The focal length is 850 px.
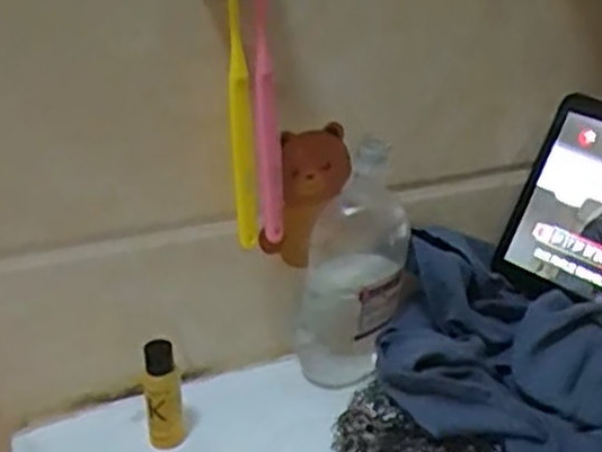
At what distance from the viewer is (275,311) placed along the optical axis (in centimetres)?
58.1

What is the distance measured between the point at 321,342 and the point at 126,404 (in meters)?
0.135

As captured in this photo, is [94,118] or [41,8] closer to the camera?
[41,8]

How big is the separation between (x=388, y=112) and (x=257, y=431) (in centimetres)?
22.2

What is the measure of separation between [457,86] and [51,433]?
34.8 centimetres

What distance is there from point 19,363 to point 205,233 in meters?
0.142

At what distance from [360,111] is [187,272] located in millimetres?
153

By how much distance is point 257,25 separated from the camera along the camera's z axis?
472mm

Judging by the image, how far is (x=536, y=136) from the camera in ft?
2.026

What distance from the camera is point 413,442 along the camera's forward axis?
496mm

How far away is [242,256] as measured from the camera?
559 mm

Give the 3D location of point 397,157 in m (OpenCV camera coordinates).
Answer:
(0.066, -0.047, 0.581)

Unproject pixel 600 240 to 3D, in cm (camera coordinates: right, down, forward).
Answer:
(20.3, 1.0, 57.7)

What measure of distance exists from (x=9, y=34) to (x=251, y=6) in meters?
0.135

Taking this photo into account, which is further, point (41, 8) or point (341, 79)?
point (341, 79)

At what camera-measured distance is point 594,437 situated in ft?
1.609

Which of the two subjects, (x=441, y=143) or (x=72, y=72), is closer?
(x=72, y=72)

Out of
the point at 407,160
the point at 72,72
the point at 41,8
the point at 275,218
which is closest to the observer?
the point at 41,8

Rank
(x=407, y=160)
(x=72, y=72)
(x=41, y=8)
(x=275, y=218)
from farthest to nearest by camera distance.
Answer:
1. (x=407, y=160)
2. (x=275, y=218)
3. (x=72, y=72)
4. (x=41, y=8)

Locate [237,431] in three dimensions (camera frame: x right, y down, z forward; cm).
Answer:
(-4.0, 12.9, 53.9)

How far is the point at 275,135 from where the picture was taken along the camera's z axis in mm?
514

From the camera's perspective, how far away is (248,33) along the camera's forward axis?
1.543 ft

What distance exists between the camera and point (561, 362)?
52.6cm
